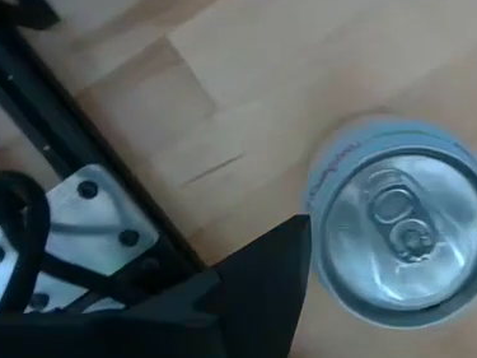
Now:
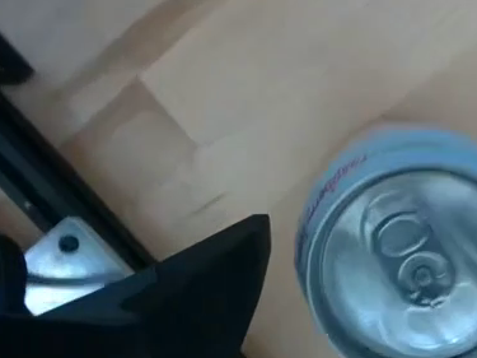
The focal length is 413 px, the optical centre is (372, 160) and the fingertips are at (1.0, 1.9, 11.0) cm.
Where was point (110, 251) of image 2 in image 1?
[127, 200]
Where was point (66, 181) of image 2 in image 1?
[83, 128]
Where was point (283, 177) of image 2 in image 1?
[291, 148]
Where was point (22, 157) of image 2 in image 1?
[46, 100]
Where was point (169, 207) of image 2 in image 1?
[182, 164]
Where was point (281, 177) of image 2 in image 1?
[290, 148]
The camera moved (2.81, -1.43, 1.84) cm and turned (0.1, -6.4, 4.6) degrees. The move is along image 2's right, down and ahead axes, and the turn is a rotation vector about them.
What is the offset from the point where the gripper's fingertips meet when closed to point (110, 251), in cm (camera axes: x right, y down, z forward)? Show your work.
Match in image 1: (127, 200)
Lens distortion: small
Corrected for the turn = (127, 200) rotated by (-0.1, 6.4, -4.6) degrees = (189, 215)
Parallax in x = 189 - 110 = 79 px
Pixels from centre = 189 - 372 = -183 px
Depth = (focal length * move right - pixels from centre * move ahead) / parallax = (413 * 2.81 - (-183) * 1.84) / 79 = (1160.53 - (-336.72)) / 79 = 1497.25 / 79 = 19.0 cm
Right of the camera: about -12.2 cm
Down from the camera: about 4.3 cm
Offset = (right, down, depth) - fingertips = (-12.2, 4.3, 19.0) - (1.0, 1.9, 11.0) = (-13.2, 2.4, 8.0) cm
Between the fingers? no
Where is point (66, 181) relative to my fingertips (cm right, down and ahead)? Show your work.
Match in image 1: (83, 128)
Lens distortion: small
Corrected for the turn = (83, 128) rotated by (-0.1, 6.4, -4.6) degrees = (146, 151)
Parallax in x = 146 - 66 = 80 px
Pixels from centre = 146 - 372 = -226 px
Depth = (focal length * move right - pixels from centre * move ahead) / parallax = (413 * 2.81 - (-226) * 1.84) / 80 = (1160.53 - (-415.84)) / 80 = 1576.37 / 80 = 19.7 cm
Right of the camera: about -14.8 cm
Down from the camera: about 1.0 cm
Offset = (right, down, depth) - fingertips = (-14.8, 1.0, 19.7) - (1.0, 1.9, 11.0) = (-15.8, -0.9, 8.7) cm
Between the fingers? no
